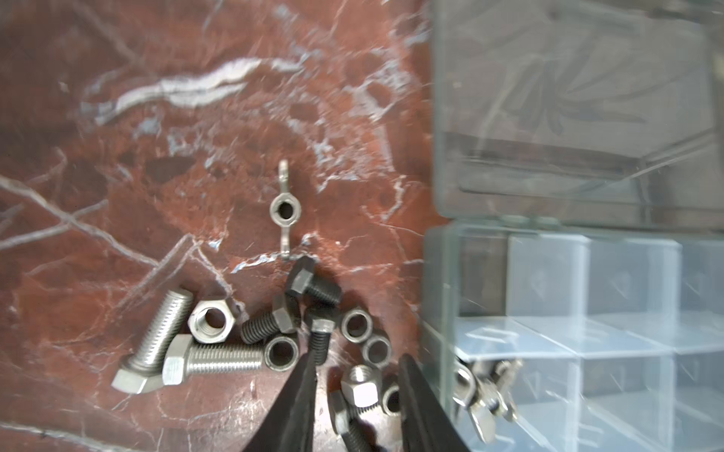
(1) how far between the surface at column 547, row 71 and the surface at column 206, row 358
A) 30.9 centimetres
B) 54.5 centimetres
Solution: A
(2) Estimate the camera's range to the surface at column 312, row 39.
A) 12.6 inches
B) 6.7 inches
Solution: B
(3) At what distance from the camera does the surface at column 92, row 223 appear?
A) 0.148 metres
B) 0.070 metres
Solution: A
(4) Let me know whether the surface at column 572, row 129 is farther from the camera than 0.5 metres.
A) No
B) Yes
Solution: A
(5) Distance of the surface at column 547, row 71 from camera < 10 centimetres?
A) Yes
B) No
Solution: B
